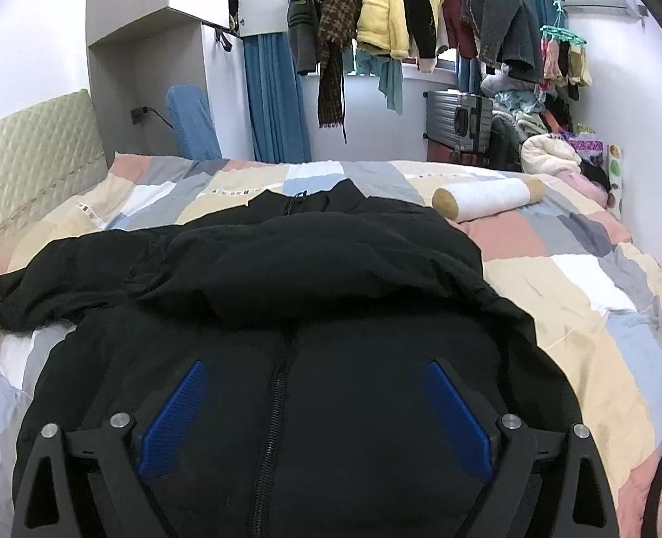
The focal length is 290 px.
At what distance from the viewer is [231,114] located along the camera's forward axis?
1.530 meters

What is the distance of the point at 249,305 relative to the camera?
260 mm

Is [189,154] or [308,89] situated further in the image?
[308,89]

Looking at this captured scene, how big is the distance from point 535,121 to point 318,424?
2.159 m

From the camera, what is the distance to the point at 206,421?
0.182 m

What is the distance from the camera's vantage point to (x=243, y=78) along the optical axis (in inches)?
63.67

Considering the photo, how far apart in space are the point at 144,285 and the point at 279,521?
291 millimetres

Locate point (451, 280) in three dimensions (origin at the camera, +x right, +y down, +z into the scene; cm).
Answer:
(11.7, 1.0, 26.1)

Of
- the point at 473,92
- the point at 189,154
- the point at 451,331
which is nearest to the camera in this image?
the point at 451,331

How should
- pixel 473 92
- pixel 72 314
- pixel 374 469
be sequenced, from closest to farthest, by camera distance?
pixel 374 469
pixel 72 314
pixel 473 92

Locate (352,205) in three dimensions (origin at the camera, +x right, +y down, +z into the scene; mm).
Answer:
(38, -111, 493)

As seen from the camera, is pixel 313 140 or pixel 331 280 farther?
pixel 313 140

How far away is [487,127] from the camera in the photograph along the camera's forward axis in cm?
153.9

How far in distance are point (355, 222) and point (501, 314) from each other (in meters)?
0.175

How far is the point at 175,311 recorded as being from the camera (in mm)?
281

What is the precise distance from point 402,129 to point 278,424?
2.416m

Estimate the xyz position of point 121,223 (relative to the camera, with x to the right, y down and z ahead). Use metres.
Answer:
(-0.568, -0.132, 0.621)

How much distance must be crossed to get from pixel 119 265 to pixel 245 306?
0.283 meters

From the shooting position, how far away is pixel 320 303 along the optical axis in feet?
0.844

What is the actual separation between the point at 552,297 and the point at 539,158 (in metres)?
1.573

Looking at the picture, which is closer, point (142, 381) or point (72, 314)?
point (142, 381)

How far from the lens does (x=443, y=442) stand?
0.164m

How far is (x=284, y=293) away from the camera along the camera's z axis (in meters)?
0.252
